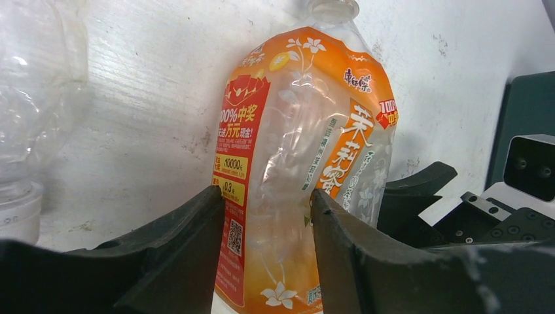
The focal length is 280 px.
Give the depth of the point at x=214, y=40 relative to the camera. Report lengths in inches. 6.4
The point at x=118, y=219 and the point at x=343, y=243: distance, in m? 0.123
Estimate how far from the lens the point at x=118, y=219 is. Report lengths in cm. 14.8
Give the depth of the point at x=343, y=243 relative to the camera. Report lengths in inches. 3.1
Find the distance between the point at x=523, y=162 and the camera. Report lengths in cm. 21.2
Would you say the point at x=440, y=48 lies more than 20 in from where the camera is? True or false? false
